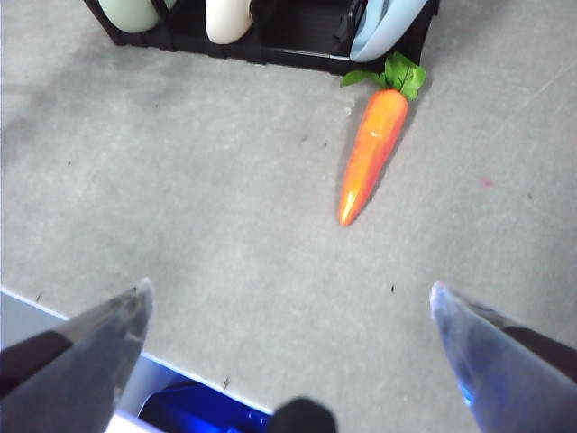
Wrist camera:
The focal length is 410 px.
> Which gripper-frame move puts the fingers right at the carrot at pixel (401, 78), in centimeters? A rough figure will do.
11 centimeters to the right / 5 centimeters up / 31 centimeters forward
